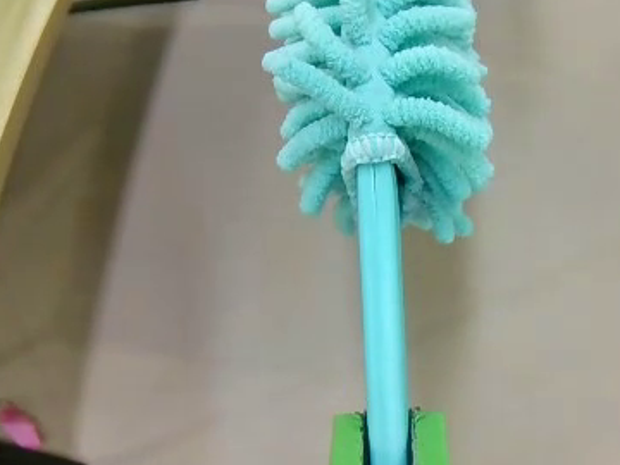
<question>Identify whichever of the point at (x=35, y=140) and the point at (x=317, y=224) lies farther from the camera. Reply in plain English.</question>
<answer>Between the point at (x=317, y=224) and the point at (x=35, y=140), the one that lies farther from the camera is the point at (x=35, y=140).</answer>
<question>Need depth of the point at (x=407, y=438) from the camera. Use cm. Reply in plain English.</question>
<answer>Measured from the camera, the point at (x=407, y=438) is 13.0 centimeters away.</answer>
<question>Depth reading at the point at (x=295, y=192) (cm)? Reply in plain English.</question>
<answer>The point at (x=295, y=192) sits 43.5 centimeters from the camera.</answer>
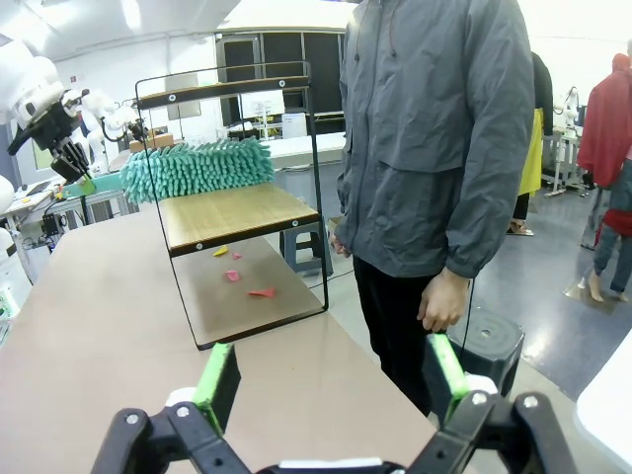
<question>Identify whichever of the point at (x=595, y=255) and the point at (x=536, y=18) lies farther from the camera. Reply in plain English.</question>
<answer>Between the point at (x=536, y=18) and the point at (x=595, y=255), the one that lies farther from the camera is the point at (x=536, y=18).</answer>
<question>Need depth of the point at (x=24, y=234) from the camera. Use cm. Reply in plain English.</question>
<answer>Measured from the camera, the point at (x=24, y=234) is 200.1 centimeters away.</answer>
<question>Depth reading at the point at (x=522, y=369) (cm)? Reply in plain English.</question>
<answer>The point at (x=522, y=369) sits 138.3 centimeters from the camera.</answer>
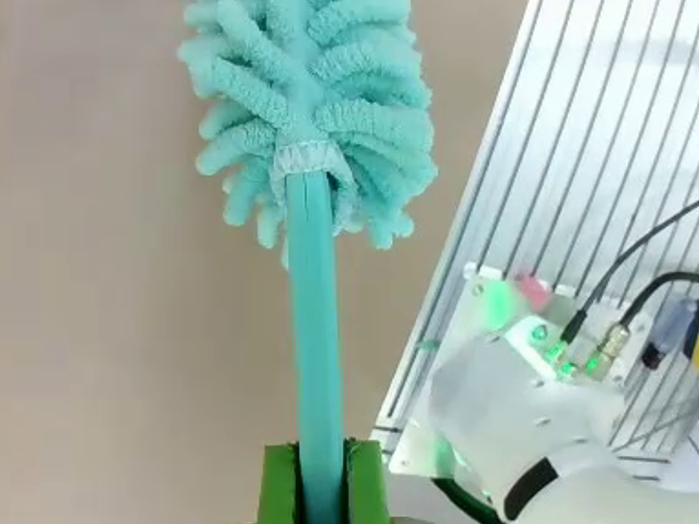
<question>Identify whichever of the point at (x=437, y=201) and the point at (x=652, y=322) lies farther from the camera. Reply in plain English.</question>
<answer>Between the point at (x=652, y=322) and the point at (x=437, y=201), the one that lies farther from the camera is the point at (x=652, y=322).</answer>
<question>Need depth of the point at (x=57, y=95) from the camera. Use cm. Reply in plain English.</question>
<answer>Measured from the camera, the point at (x=57, y=95) is 36.0 centimeters away.</answer>
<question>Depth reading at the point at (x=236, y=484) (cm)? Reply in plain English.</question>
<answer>The point at (x=236, y=484) sits 49.7 centimeters from the camera.</answer>
